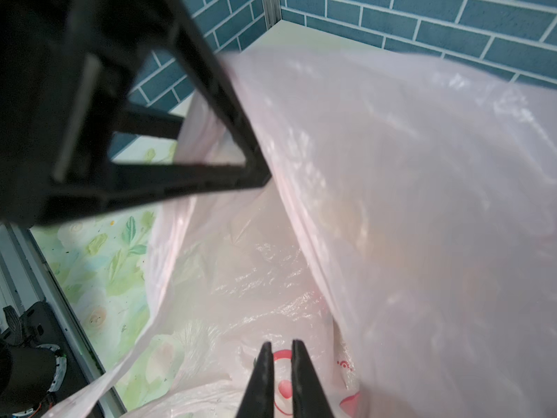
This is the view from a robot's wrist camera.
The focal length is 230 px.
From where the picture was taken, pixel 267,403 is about 7 centimeters away.
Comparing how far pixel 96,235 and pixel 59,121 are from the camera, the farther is pixel 96,235.
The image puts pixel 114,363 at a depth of 29 centimeters.
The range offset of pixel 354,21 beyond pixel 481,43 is 12 centimeters.
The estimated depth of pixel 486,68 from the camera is 44 centimeters.
